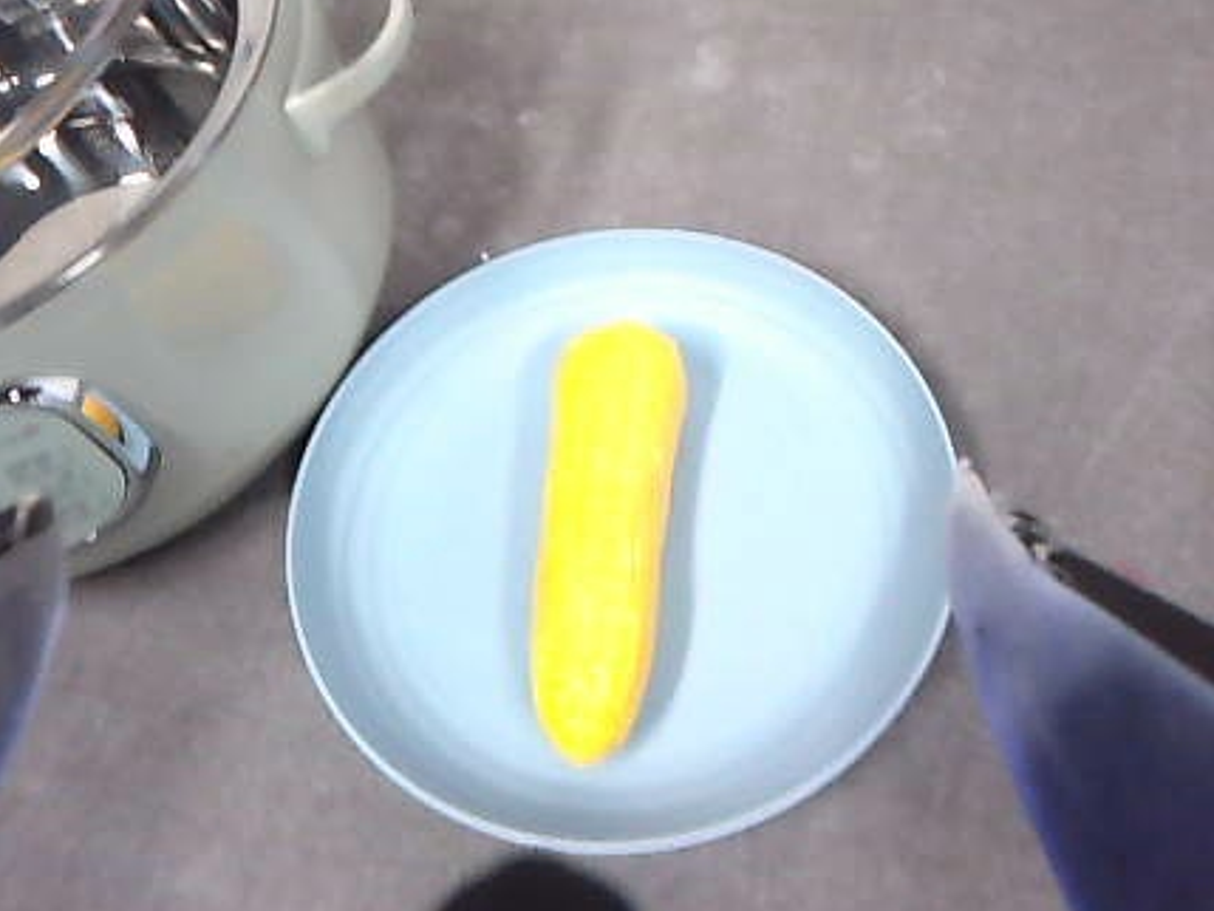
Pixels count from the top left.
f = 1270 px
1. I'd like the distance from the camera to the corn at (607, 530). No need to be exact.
approx. 14 in
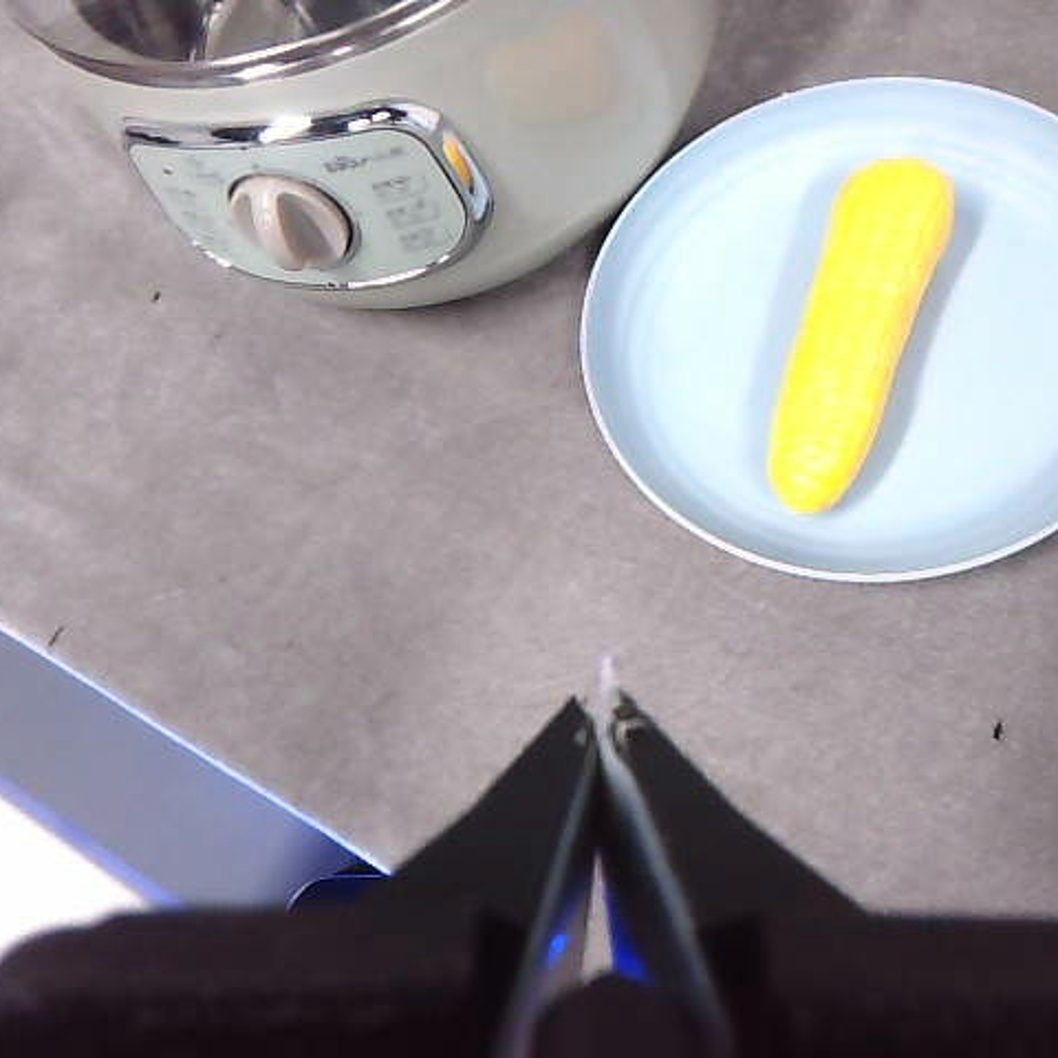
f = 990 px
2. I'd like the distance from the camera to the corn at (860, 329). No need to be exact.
approx. 13 in
